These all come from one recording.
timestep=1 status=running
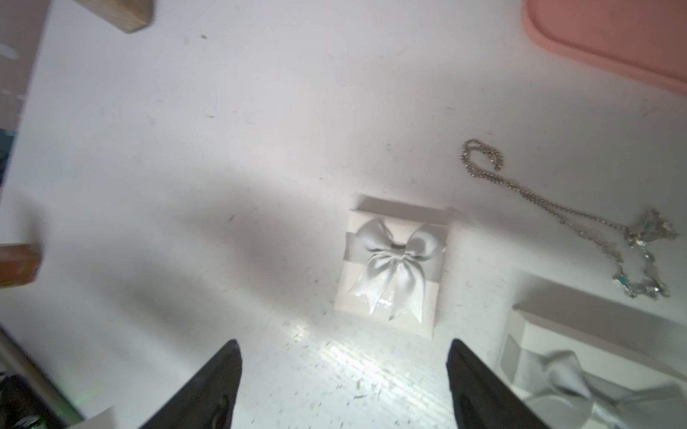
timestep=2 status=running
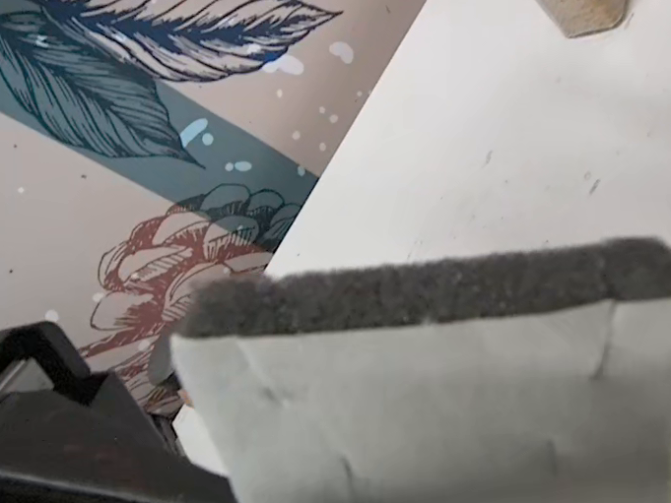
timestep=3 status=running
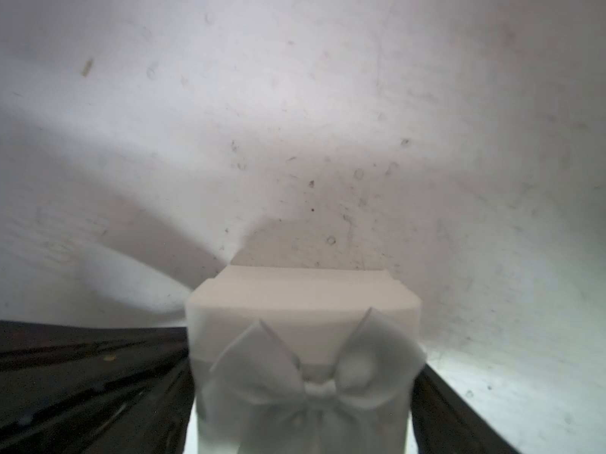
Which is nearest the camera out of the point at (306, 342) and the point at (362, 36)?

point at (306, 342)

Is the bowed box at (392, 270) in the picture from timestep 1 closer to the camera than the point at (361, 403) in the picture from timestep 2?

No.

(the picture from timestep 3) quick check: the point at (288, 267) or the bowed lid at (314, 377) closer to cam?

bowed lid at (314, 377)

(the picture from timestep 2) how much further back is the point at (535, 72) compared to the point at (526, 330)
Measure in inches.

15.1

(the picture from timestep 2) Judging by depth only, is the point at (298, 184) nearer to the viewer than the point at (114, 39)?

No.

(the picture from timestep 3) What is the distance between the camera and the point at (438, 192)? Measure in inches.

4.1

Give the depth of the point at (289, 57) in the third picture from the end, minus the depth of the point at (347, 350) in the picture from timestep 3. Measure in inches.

6.5

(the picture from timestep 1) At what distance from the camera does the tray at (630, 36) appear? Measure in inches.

6.2

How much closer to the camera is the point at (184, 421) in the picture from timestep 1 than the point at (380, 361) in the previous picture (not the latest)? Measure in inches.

1.0

